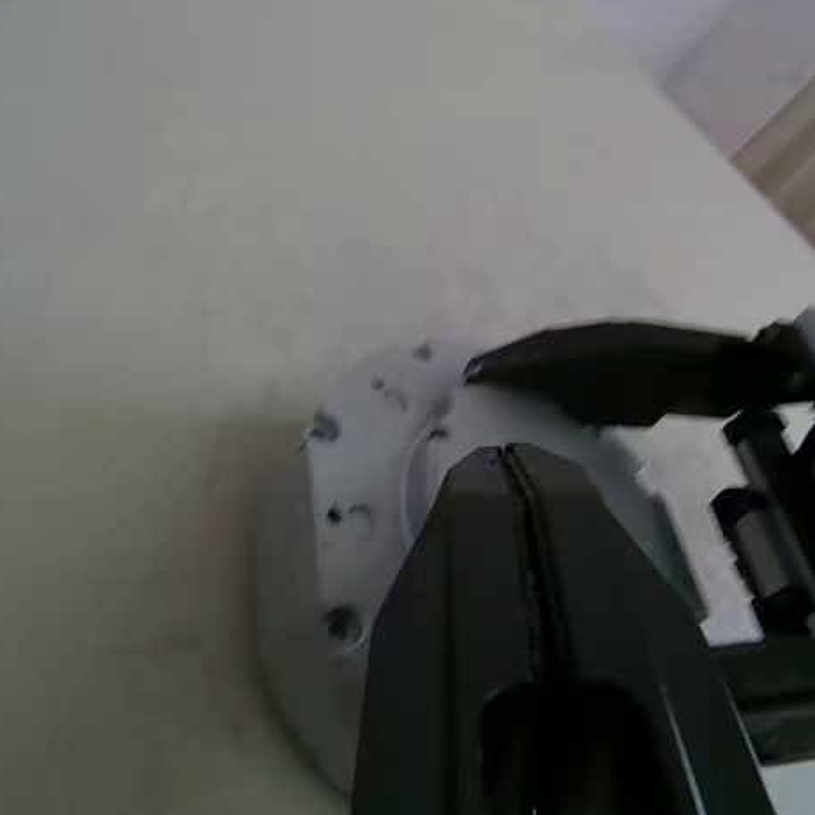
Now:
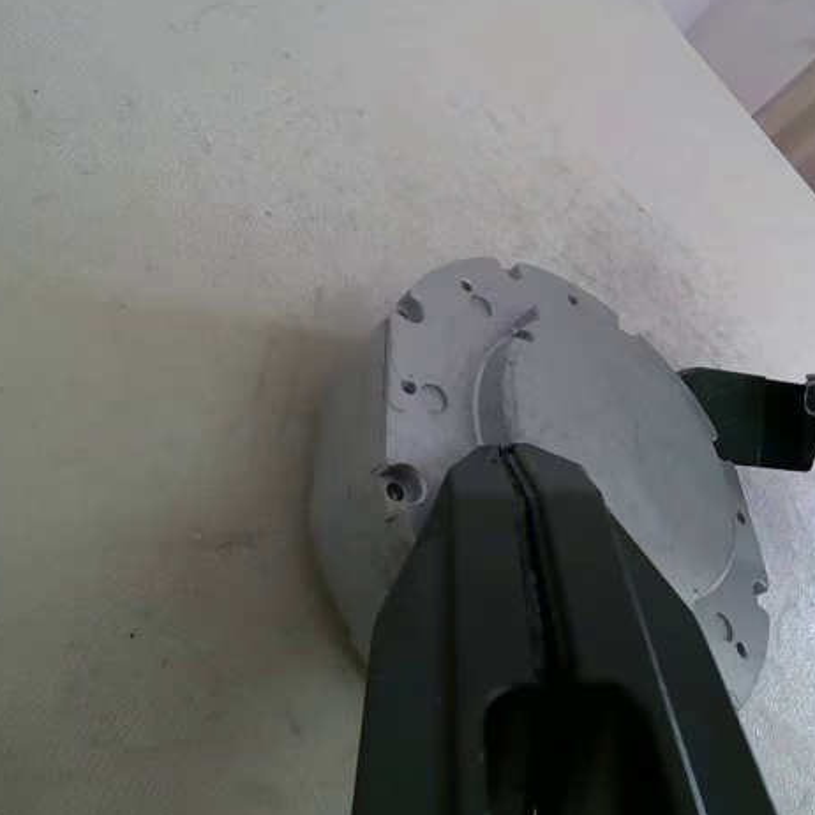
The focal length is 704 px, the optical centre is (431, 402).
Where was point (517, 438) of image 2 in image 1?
hidden
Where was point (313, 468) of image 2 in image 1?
[257, 582]
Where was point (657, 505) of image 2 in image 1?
hidden
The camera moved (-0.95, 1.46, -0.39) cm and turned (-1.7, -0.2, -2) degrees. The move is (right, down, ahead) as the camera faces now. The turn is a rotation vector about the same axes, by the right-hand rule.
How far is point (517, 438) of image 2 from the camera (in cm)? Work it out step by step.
Same point in image 1: hidden, so can't triangulate
Depth ≈ 11.4 cm
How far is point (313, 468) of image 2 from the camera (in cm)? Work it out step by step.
Same point in image 1: (257, 582)
Lens distortion: small
With the camera's turn undone = (257, 582) rotated by (1.7, 0.2, 2) degrees = (255, 554)
Disparity in y = 554 - 468 = 86 px
Pixels from centre = 554 - 402 = 152 px
Depth = (focal length · move down - pixels from centre · move ahead) / disparity = (704 · 1.46 - 152 · (-0.39)) / 86 = (1027.84 - (-59.28)) / 86 = 1087.12 / 86 = 12.6 cm
